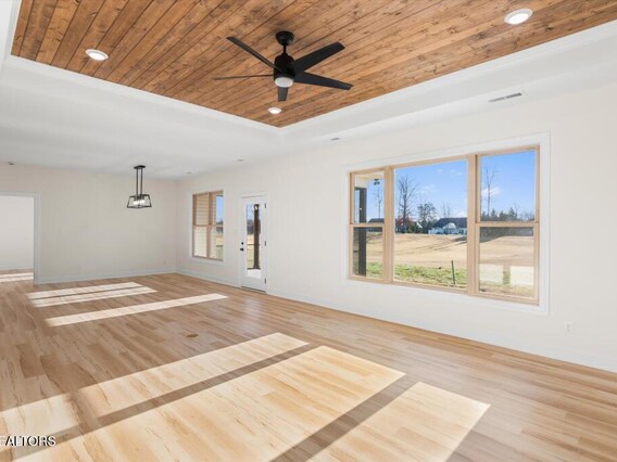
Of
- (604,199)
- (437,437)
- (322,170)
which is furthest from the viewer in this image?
(322,170)

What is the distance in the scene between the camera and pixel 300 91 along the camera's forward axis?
4120 mm

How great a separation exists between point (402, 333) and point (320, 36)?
140 inches

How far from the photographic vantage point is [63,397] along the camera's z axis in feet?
8.96

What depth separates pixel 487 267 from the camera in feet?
14.1

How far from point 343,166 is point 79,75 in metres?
3.71

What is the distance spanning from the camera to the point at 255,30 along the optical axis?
9.26 feet

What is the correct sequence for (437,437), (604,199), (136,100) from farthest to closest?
1. (136,100)
2. (604,199)
3. (437,437)

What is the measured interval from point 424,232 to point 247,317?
2.94 m

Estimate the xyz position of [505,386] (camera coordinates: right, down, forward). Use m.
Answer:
(1.72, 1.37, 3.03)

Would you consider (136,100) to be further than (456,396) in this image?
Yes

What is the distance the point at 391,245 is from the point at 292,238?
2060 mm

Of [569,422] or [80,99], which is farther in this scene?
[80,99]

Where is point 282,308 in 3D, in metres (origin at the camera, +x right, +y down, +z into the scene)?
(-0.44, 1.33, 5.85)

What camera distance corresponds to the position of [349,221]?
5687 mm

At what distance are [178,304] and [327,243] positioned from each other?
2.87m

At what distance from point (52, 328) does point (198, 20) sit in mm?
4374

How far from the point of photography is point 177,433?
7.53ft

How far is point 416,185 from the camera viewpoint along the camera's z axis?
510 centimetres

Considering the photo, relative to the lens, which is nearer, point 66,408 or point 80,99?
point 66,408

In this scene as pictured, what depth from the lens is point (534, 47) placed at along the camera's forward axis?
10.4 feet

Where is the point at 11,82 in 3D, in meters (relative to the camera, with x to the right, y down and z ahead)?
(-2.91, -1.45, 3.31)

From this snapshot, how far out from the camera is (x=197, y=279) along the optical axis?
898 cm
